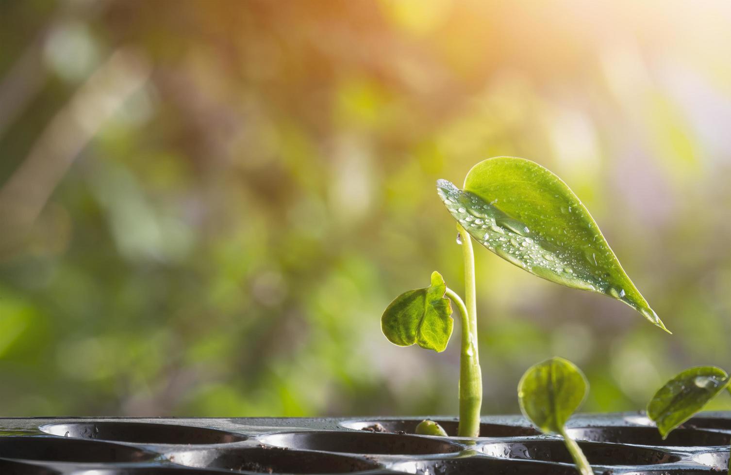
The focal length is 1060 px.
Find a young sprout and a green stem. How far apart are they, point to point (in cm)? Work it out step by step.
Young sprout: at (524, 242), depth ≈ 19.4 cm
Green stem: at (469, 348), depth ≈ 22.4 cm
Gap in the image plane ≈ 2.4 cm
Depth gap = 22.4 - 19.4 = 3.0 cm
Total distance = √(gap in the image plane² + depth gap²) = √(2.4² + 3.0²) = 3.8 cm
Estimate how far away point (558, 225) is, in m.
0.198
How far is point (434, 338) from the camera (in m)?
0.228
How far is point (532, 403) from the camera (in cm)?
15.7
